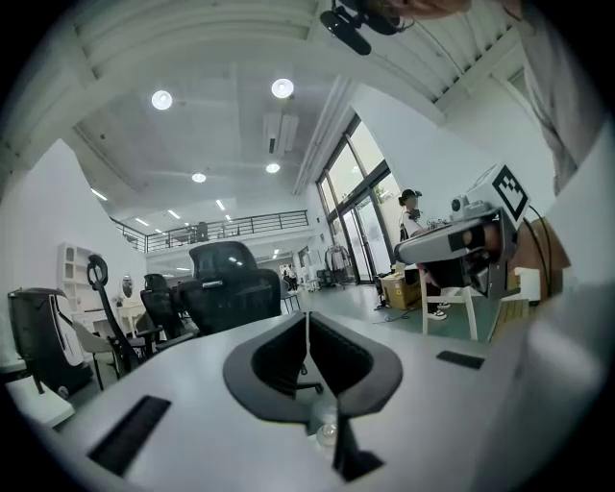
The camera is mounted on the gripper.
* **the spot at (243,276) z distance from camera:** 0.56 metres
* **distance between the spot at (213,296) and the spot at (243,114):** 4.88 metres
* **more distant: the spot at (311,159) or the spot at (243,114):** The spot at (311,159)
